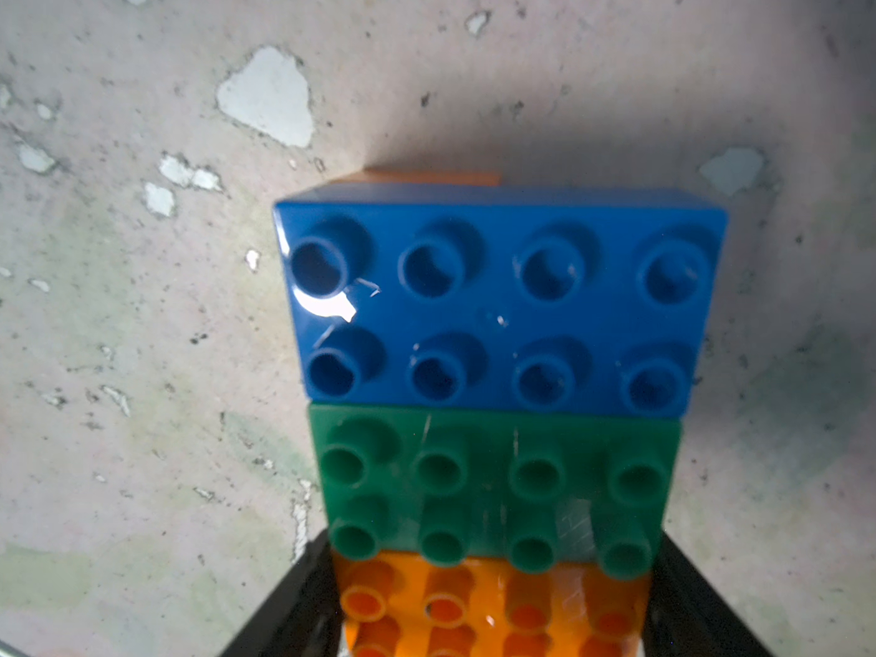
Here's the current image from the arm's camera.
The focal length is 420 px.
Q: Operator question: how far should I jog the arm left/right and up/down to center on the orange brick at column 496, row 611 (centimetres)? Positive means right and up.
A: [0.3, -0.1]
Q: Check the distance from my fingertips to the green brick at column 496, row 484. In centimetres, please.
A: 2.9
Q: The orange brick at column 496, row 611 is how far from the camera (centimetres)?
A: 8.4
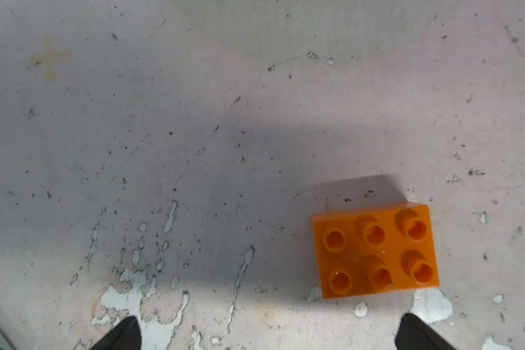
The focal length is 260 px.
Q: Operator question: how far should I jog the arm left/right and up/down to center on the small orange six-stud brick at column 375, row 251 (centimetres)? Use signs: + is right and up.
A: [4.4, 1.1]
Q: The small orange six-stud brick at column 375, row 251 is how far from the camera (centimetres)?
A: 10.8
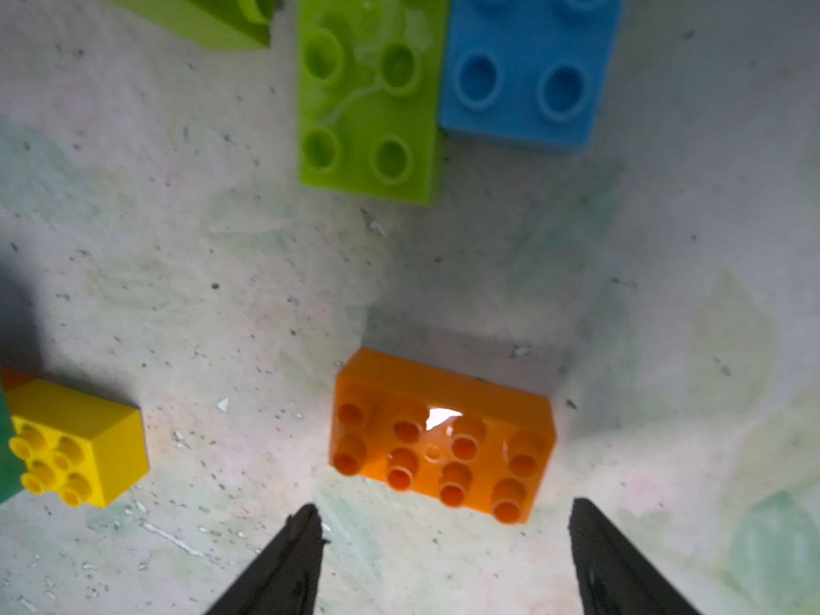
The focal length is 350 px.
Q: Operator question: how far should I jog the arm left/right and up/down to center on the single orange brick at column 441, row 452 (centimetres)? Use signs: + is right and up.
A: [0.0, 1.0]
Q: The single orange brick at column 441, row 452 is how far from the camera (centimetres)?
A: 10.0
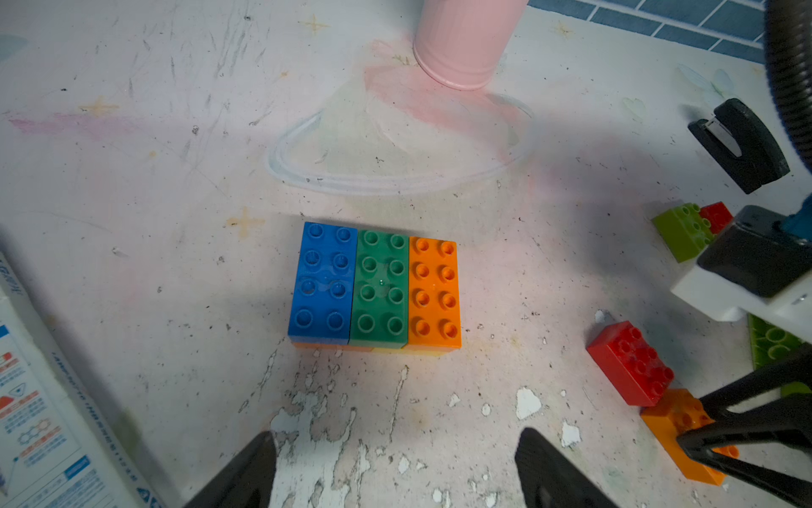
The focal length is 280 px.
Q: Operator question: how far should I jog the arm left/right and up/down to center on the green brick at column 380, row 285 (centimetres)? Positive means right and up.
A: [-1.0, 0.6]
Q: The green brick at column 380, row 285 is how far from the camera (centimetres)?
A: 16.7
